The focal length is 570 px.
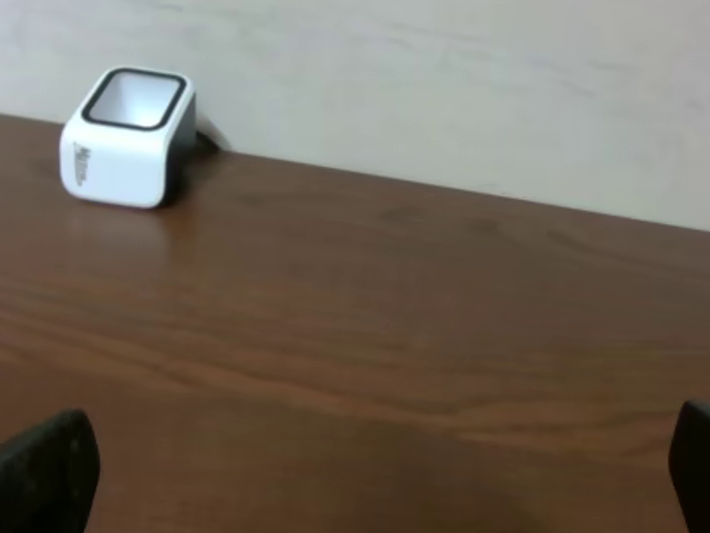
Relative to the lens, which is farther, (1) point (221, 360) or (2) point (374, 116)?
(2) point (374, 116)

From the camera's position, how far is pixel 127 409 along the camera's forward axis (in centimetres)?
31.3

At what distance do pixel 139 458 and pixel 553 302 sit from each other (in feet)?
1.063

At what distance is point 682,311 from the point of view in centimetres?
47.0

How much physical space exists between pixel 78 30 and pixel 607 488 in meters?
0.616

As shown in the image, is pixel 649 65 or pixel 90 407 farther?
pixel 649 65

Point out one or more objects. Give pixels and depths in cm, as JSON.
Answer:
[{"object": "scanner", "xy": [130, 135], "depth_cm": 47.1}]

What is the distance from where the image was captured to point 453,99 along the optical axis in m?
0.574

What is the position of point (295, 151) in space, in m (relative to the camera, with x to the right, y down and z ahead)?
(-0.065, -0.126, 0.622)

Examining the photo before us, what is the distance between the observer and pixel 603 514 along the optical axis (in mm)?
293

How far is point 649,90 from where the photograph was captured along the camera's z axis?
0.552 meters

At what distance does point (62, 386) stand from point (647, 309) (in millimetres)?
433

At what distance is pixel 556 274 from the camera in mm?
493

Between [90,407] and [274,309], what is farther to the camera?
[274,309]

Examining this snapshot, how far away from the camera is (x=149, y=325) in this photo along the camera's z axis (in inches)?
14.64

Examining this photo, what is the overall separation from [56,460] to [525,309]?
39.9 cm

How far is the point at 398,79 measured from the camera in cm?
57.0

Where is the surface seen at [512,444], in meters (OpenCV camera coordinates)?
(0.091, 0.102, 0.326)
